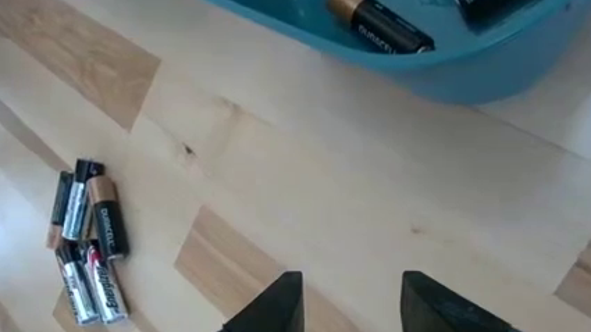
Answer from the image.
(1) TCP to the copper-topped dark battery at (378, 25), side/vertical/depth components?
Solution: Right by 1.7 cm, then up by 6.4 cm, then forward by 9.0 cm
